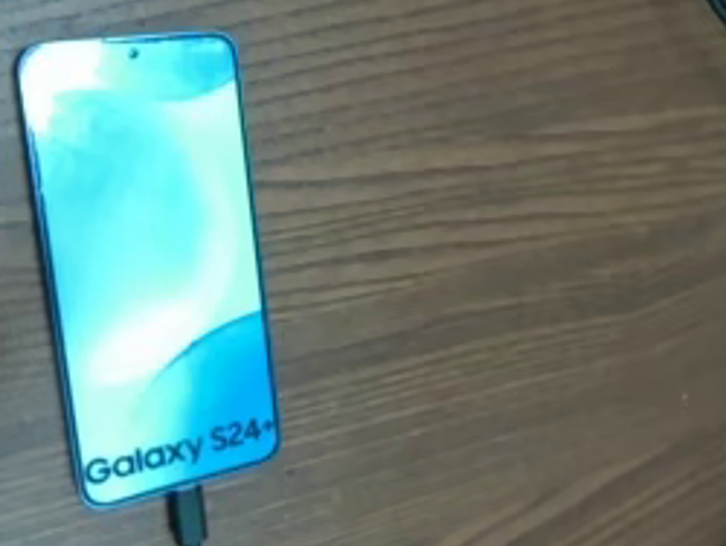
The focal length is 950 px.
To back away from the phone, should the gripper move toward the right or left side of the image?
Right.
Is the phone most distant from the right or left edge of the photo?
Right.
